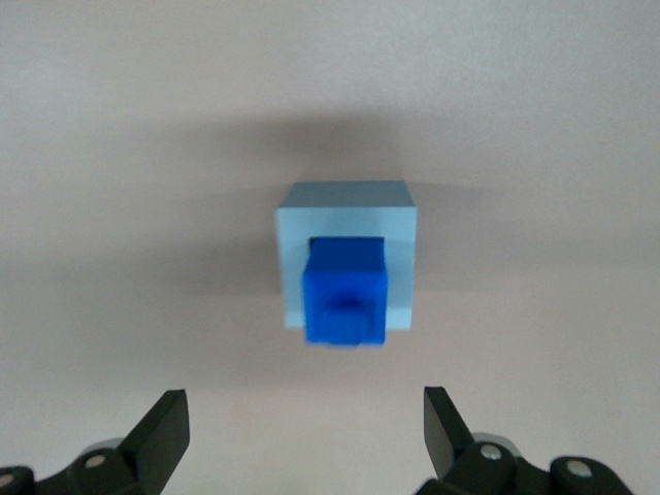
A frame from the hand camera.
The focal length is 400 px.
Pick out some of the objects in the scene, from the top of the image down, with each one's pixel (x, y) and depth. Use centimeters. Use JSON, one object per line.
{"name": "light blue box", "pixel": [387, 210], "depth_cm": 25.6}
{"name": "blue block", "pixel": [344, 279], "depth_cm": 21.7}

